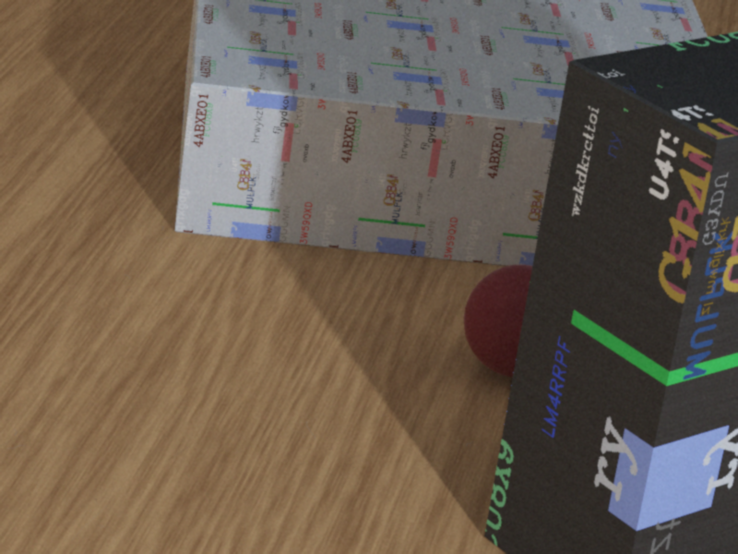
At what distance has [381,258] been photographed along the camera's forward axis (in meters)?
0.987

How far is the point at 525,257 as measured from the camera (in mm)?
993

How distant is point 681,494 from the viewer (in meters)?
0.762

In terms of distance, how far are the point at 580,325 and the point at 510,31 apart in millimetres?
312

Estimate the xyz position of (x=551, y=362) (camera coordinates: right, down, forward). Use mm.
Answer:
(54, 26, 773)

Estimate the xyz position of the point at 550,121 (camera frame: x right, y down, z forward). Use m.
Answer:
(0.068, -0.058, 0.969)

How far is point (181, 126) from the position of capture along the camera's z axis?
1.076 metres

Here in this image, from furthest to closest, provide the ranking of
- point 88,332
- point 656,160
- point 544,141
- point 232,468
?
point 544,141
point 88,332
point 232,468
point 656,160

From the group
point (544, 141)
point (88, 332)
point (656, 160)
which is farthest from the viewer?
point (544, 141)

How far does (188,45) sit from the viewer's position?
115.8cm

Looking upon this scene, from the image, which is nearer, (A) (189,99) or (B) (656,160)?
(B) (656,160)

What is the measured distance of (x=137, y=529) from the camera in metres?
0.792

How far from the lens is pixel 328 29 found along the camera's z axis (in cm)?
102.6

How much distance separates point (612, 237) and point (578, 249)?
15mm

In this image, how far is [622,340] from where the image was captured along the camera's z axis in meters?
0.746

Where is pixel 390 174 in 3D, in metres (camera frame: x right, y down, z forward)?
(0.008, -0.038, 0.976)

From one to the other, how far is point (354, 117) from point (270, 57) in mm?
48

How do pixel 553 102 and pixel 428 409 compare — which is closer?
pixel 428 409

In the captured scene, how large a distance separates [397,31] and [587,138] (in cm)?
30.0

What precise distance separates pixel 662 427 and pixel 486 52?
0.315 meters

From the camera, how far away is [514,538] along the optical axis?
0.802 meters

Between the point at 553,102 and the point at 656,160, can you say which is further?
the point at 553,102

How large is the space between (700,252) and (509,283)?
0.598ft
